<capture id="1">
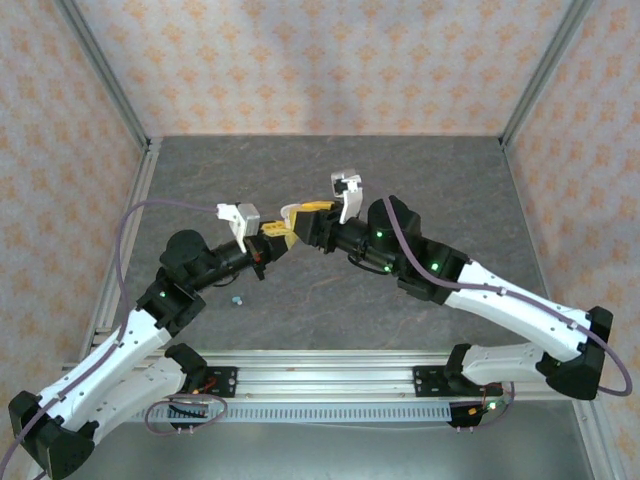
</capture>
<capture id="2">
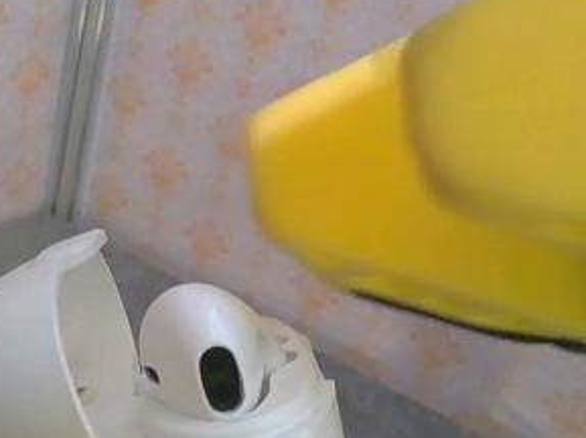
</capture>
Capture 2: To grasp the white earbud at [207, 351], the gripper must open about 0.5 in.
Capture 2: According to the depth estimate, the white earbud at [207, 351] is 2.8 in from the camera.
